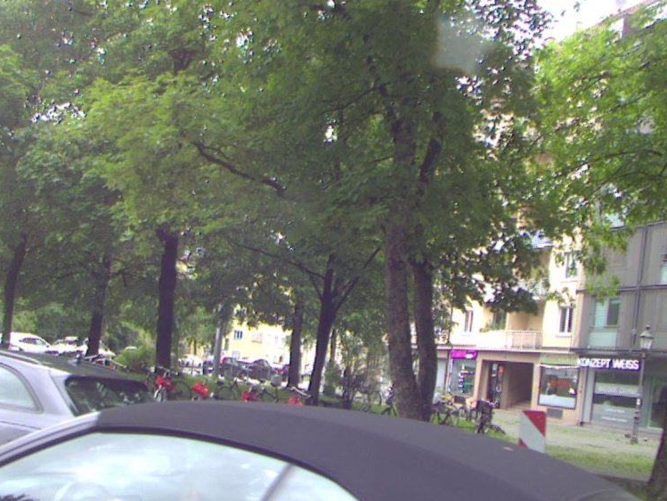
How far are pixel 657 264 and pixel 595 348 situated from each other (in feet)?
16.0

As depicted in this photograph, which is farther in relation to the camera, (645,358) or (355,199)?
(645,358)

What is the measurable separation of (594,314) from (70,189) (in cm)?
3006

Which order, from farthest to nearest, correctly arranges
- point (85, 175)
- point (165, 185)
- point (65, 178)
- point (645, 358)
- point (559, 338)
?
point (559, 338) > point (645, 358) > point (85, 175) > point (65, 178) > point (165, 185)

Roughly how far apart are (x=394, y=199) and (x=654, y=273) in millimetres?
30902

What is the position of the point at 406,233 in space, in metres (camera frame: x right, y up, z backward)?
(1.08, 0.22, -13.69)

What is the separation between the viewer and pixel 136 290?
30565 mm

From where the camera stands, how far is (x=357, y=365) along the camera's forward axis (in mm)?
31690

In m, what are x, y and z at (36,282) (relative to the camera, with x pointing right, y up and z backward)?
(-11.43, -1.14, -33.03)

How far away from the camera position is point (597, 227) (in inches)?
900

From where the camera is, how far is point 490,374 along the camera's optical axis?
2074 inches

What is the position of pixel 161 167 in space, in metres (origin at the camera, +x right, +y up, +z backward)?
(-2.49, 1.14, -12.69)

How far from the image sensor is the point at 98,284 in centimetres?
3001

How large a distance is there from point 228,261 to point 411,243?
2066 centimetres

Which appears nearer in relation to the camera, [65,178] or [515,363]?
[65,178]

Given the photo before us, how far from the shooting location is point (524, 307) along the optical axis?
17.8m

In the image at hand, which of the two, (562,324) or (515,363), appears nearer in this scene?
(562,324)

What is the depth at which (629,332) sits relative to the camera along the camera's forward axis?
40045mm

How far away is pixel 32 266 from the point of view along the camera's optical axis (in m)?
30.1

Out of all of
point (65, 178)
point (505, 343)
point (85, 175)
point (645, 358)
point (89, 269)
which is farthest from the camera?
point (505, 343)

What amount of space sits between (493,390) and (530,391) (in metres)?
3.37

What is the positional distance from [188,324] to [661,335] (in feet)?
65.6

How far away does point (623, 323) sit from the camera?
1596 inches
